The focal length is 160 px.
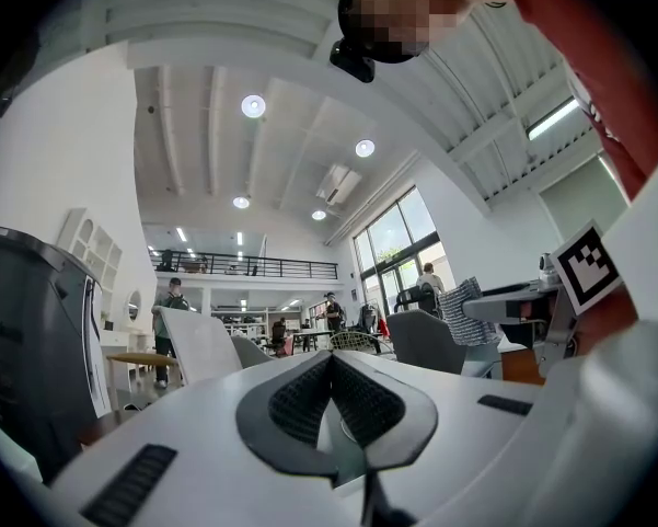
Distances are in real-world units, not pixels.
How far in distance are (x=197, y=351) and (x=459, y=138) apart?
2.90 meters

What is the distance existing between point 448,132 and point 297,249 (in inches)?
208.08

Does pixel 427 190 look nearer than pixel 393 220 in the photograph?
Yes

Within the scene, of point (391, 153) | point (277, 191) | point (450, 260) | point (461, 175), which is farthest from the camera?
point (277, 191)

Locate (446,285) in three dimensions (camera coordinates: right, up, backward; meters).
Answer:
(2.831, -0.514, -3.517)

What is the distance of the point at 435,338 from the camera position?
1.954ft

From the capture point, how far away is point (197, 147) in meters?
3.38

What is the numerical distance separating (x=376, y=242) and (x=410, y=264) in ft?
4.79

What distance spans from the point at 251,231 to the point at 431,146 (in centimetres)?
529.3

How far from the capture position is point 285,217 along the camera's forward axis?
233.51 inches

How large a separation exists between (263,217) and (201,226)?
2.04m

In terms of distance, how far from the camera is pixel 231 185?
467.7 cm

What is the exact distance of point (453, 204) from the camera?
3.07 m

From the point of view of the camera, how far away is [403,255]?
4557 mm

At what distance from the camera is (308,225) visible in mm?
6374

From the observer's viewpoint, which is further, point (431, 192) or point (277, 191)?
point (277, 191)

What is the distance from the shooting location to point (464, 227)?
9.520ft

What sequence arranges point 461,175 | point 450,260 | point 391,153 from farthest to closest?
point 391,153
point 450,260
point 461,175

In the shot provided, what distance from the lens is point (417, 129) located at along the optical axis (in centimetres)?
126.5

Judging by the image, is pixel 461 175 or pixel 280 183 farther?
pixel 280 183

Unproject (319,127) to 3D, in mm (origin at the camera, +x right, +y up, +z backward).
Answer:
(-235, 3357, -3456)

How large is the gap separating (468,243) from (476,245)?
0.626 ft

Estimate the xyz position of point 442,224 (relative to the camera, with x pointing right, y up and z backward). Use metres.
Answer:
(2.591, 0.914, -3.323)
